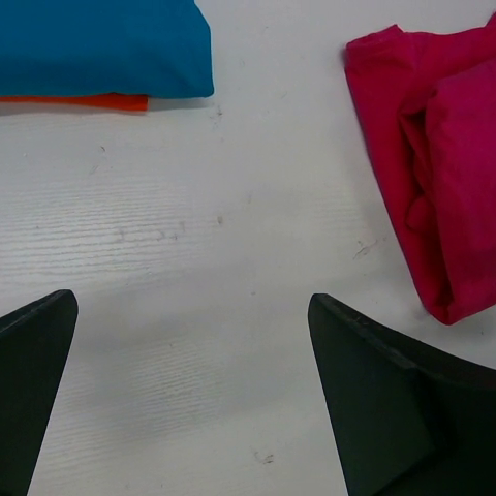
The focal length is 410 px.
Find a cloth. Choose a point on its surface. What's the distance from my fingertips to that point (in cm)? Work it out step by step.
Where the fingertips would meet: at (191, 300), depth ≈ 14.9 cm
Cloth: at (448, 103), depth ≈ 29.3 cm
Forward = object depth - fingertip depth = 29.3 - 14.9 = 14.4 cm
Right of the fingertips ≈ 18.3 cm
Down from the fingertips ≈ -12.8 cm
Distance = √(forward² + right² + down²) = √(14.4² + 18.3² + (-12.8)²) = 26.6 cm
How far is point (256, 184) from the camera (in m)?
0.32
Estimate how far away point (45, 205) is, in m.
0.28
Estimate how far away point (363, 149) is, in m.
0.35
